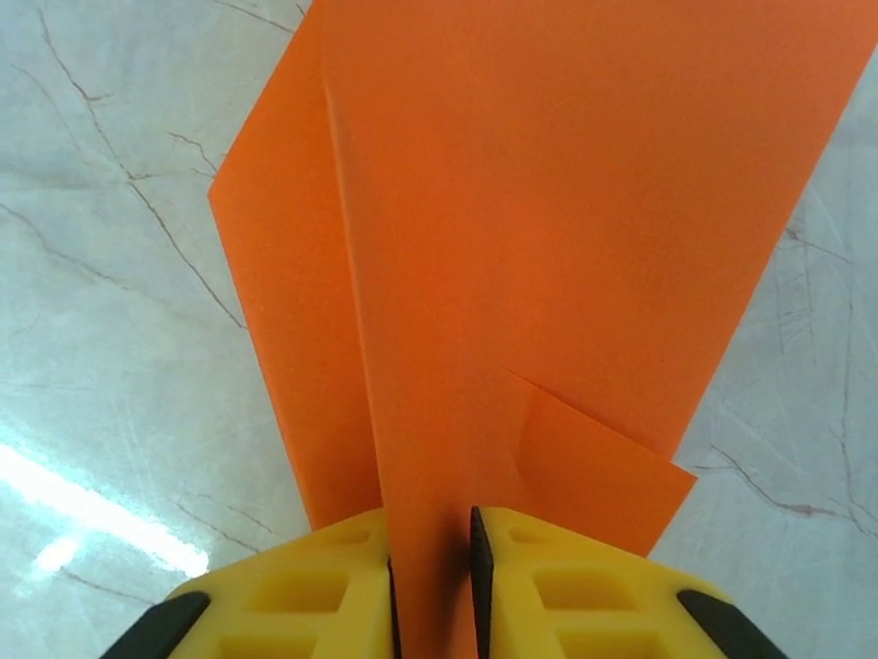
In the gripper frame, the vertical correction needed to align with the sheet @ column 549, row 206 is 5.0 cm up.
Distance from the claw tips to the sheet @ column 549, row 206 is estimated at 6.1 cm.
